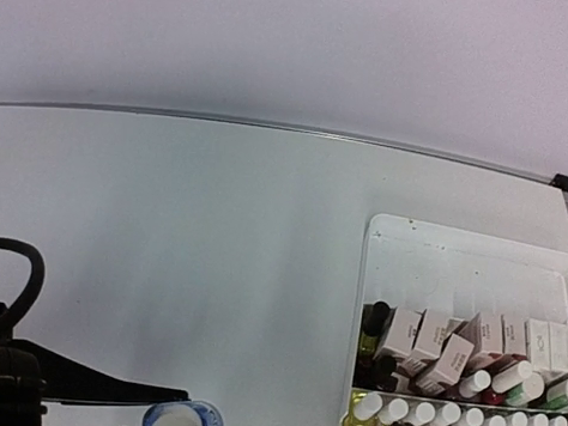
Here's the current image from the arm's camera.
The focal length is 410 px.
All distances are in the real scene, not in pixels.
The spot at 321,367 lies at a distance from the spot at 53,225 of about 13.6 inches.
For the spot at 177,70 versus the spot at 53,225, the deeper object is the spot at 177,70.
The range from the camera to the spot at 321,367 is 14.0 inches.
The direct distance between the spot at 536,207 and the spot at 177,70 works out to 20.6 inches.
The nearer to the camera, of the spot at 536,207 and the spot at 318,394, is the spot at 318,394.
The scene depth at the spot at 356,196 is 18.9 inches.
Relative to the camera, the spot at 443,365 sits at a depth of 11.4 inches.
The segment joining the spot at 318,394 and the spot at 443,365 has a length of 4.5 inches.
